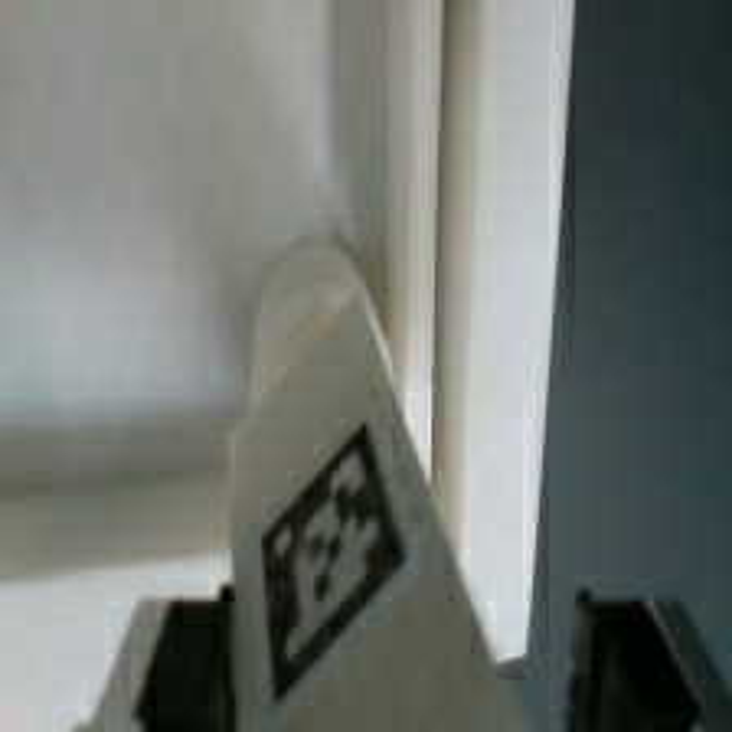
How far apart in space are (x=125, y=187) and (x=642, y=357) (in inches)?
5.92

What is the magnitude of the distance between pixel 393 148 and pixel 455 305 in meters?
0.03

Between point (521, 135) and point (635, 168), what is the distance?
0.06 meters

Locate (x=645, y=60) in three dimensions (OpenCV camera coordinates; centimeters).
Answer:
(7.6, -4.7, 14.4)

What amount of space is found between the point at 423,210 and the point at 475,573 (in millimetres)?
55

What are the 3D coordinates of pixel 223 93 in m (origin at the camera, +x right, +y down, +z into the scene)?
(-0.036, -0.037, 0.126)

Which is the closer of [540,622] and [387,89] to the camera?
[387,89]

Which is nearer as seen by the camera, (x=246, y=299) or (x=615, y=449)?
(x=246, y=299)

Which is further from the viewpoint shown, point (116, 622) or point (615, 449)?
point (615, 449)

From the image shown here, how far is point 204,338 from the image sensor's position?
13.5 cm

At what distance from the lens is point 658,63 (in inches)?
5.71

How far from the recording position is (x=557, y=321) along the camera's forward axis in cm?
15.5

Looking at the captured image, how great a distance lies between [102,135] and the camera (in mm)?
123

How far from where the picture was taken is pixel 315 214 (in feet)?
0.44

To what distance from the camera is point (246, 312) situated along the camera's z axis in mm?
136

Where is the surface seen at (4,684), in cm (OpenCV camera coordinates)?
(-8.2, 4.1, 11.4)

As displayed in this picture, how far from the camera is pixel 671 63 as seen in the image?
14.6 centimetres

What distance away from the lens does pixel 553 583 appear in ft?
0.56

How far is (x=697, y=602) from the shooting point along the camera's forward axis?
18.4cm

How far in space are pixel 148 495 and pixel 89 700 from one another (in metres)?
0.03

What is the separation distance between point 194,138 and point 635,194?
0.12 metres
